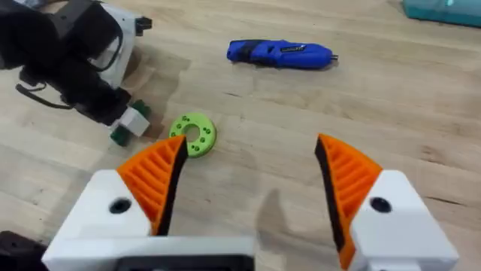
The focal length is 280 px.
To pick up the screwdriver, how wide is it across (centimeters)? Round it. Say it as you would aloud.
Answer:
five centimetres
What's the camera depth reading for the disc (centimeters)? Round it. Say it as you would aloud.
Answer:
fifty-five centimetres
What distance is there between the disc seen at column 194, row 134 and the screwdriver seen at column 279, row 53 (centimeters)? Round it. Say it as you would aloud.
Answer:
twenty-three centimetres
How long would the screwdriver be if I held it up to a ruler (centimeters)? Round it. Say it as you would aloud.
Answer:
twenty-one centimetres
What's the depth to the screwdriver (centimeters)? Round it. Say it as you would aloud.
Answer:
fifty-three centimetres
